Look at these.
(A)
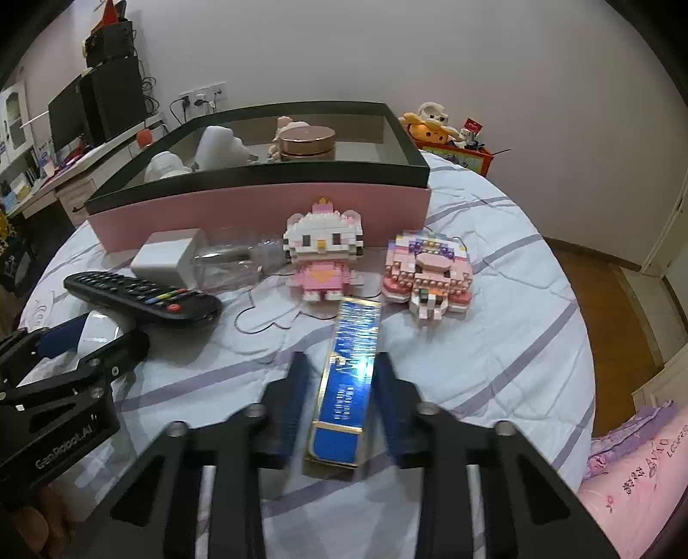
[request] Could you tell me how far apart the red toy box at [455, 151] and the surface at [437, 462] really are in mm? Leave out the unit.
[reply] 996
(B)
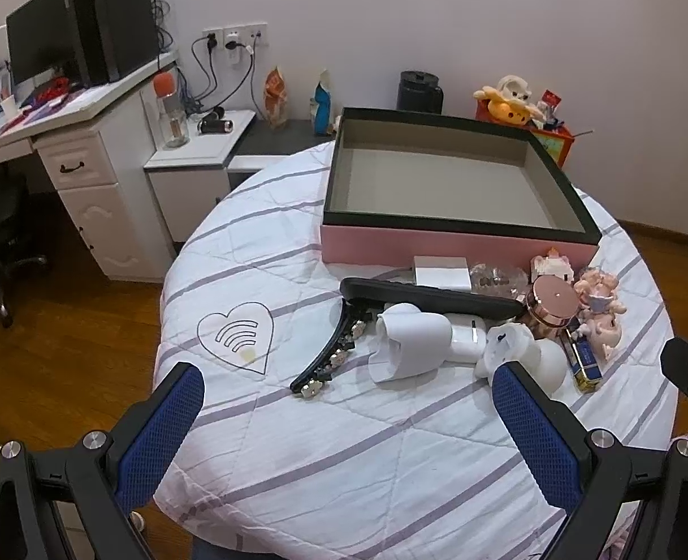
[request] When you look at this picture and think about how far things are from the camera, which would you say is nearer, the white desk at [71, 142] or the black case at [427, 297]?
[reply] black case
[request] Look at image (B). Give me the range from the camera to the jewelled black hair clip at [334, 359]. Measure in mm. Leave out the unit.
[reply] 247
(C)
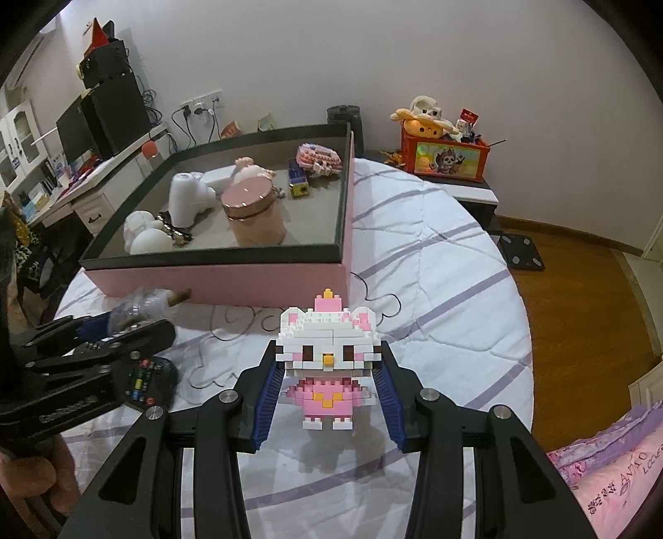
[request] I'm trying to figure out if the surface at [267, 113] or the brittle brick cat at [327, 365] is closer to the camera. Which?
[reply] brittle brick cat at [327, 365]
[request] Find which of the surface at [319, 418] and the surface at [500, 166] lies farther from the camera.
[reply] surface at [500, 166]
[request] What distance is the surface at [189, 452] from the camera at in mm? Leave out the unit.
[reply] 121
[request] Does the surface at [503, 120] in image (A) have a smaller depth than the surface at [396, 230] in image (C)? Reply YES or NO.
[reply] NO
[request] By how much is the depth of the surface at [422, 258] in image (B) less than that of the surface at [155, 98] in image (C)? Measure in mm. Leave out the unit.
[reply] 489
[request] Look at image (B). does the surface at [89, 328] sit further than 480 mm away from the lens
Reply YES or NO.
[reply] YES
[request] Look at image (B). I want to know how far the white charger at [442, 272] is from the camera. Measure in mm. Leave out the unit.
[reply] 296
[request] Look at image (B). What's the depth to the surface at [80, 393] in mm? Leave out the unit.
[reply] 892
